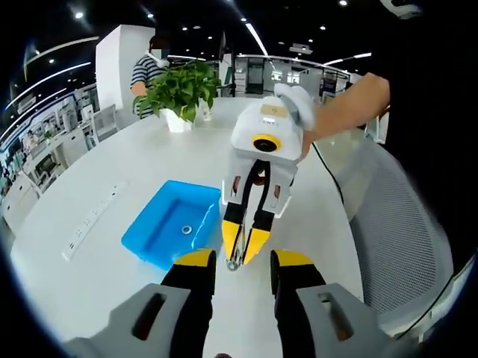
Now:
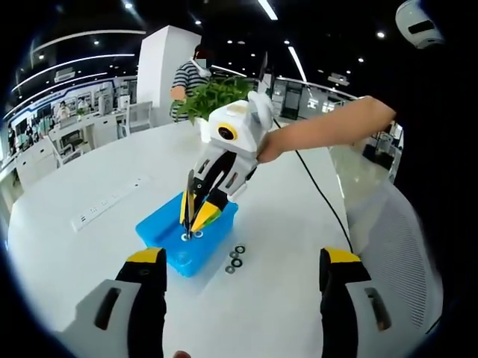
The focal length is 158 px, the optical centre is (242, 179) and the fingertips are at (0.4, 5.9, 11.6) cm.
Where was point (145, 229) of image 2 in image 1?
[131, 239]
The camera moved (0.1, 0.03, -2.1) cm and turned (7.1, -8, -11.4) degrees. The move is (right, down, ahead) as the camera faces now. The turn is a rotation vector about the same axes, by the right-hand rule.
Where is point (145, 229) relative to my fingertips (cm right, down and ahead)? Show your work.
In image 1: (131, 239)
Lens distortion: too large to triangulate
Depth: about 23.1 cm
Right of the camera: about -17.1 cm
Down from the camera: about 8.8 cm
From the fingertips = (right, down, depth) - fingertips = (-17.1, 8.8, 23.1) - (0.4, 5.9, 11.6) = (-17.5, 2.9, 11.5) cm
If I closed now, would that point be between the fingertips? no
